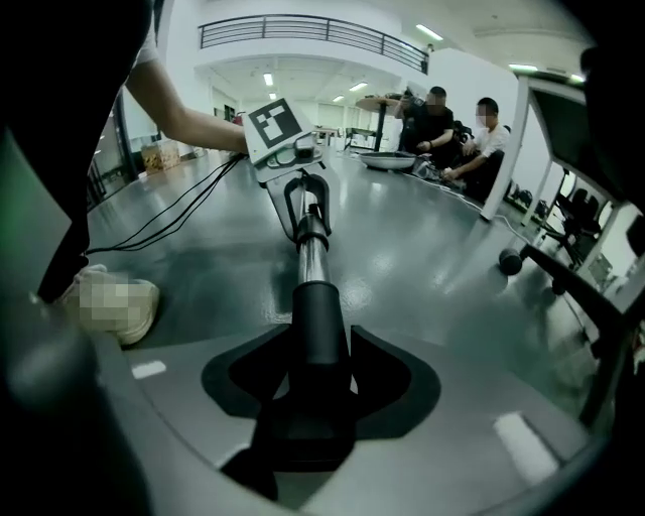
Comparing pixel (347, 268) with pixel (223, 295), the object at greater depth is pixel (347, 268).
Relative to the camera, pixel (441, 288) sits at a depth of twenty-two centimetres.
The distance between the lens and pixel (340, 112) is six hundred centimetres.
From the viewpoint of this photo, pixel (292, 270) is twenty-four centimetres away.
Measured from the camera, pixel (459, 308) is nineteen centimetres away.
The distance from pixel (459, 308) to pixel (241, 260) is thirty-seven centimetres.
